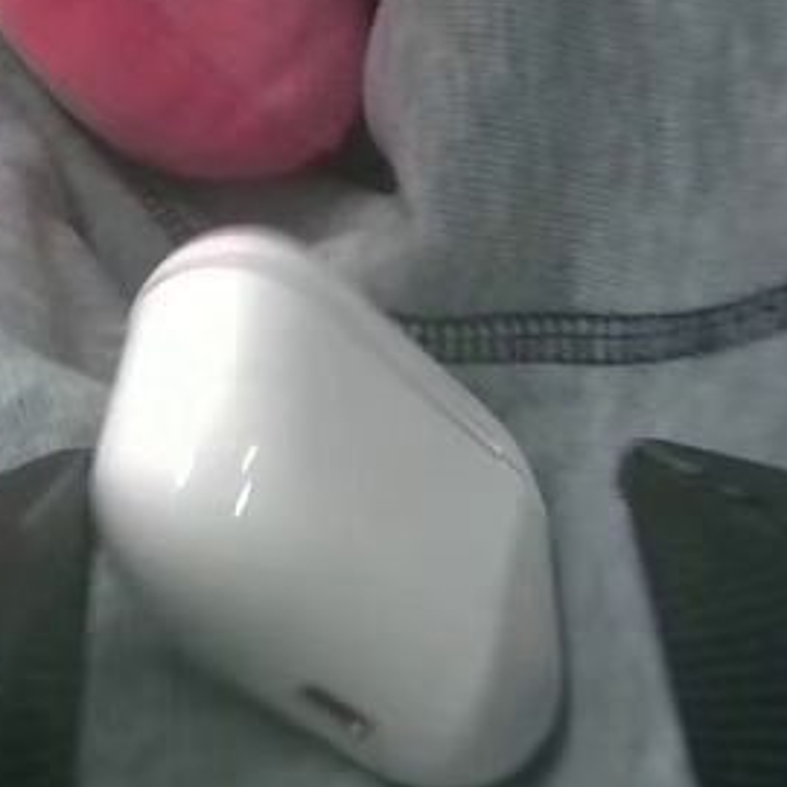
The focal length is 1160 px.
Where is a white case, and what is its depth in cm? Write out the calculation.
Location: (327, 505)
Edge pixels: (127, 343), (555, 726)
Size in pixels = √((555 − 127)² + (726 − 343)²) = 574 px
Actual size ≈ 5.1 cm
Distance from the camera = focal length × actual size / size in pixels = 1160 × 5.1 / 574 = 10.3 cm
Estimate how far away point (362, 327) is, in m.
0.10
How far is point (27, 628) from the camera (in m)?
0.07
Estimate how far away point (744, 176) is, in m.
0.11
